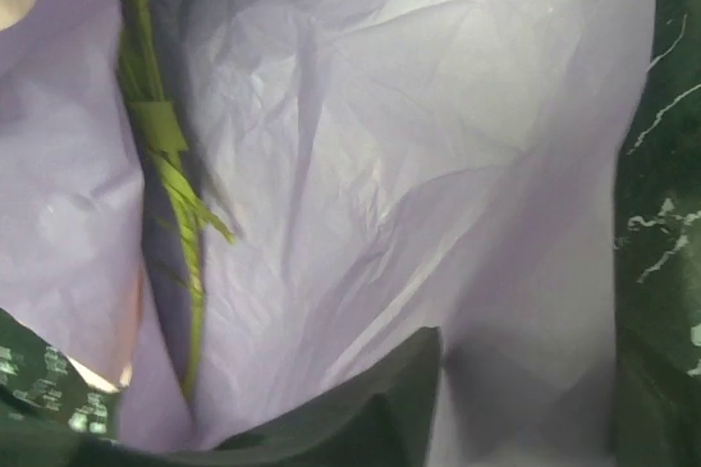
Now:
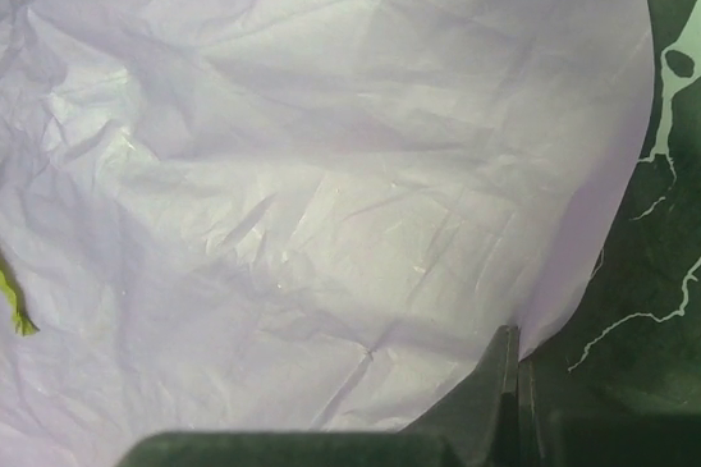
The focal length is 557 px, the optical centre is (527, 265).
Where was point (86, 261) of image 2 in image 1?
[248, 25]
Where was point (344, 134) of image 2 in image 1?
out of view
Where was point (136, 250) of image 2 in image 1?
[291, 14]
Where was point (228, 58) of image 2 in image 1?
out of view
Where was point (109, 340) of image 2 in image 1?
[260, 99]
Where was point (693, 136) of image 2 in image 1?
out of view
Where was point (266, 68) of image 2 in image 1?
out of view
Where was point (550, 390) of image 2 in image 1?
on the gripper
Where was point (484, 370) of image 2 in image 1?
on the gripper
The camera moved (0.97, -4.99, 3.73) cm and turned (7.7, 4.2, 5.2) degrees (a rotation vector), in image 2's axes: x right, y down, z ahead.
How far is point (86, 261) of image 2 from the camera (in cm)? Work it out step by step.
In image 1: (248, 25)
Lens distortion: too large to triangulate
Depth by eye ~ 16.7 cm
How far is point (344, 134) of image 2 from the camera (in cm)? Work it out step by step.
In image 1: out of view, so can't triangulate
Depth by eye ~ 14.2 cm
